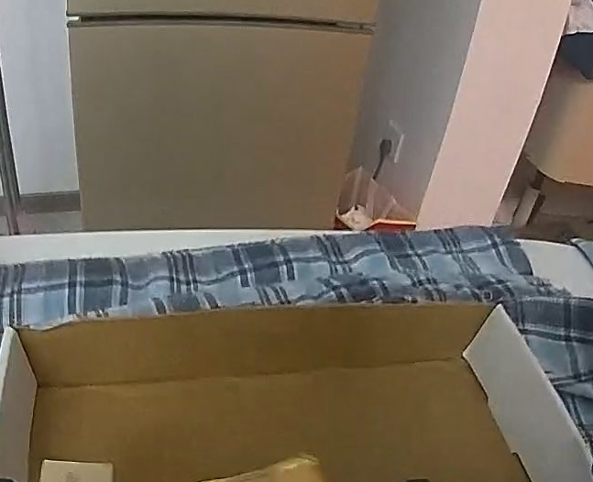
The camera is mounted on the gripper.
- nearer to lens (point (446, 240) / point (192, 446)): point (192, 446)
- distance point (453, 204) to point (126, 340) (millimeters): 1219
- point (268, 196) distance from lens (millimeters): 1102
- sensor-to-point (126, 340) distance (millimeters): 229
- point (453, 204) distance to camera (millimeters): 1350
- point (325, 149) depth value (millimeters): 1066
